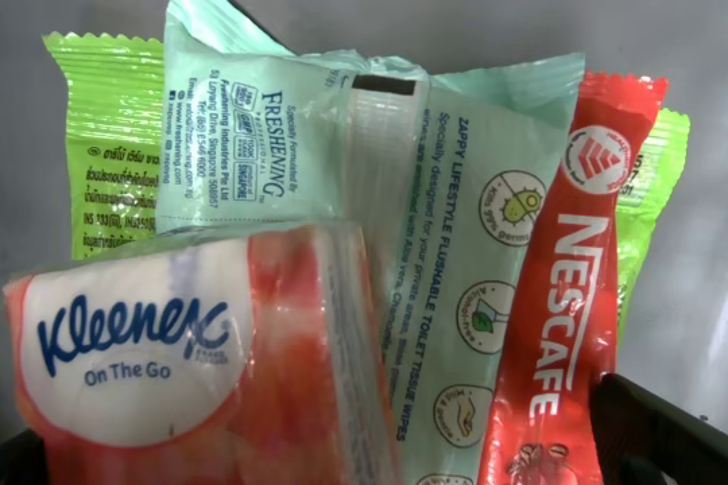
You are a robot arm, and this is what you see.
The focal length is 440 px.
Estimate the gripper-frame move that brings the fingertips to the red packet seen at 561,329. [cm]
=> 3.9 centimeters to the right, then 1.8 centimeters up, then 0.1 centimeters forward
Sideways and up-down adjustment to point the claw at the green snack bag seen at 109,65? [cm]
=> 5.8 centimeters to the left, then 6.6 centimeters up
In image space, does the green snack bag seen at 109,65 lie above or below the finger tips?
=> above
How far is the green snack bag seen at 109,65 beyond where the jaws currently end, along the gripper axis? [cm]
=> 3.3 centimeters
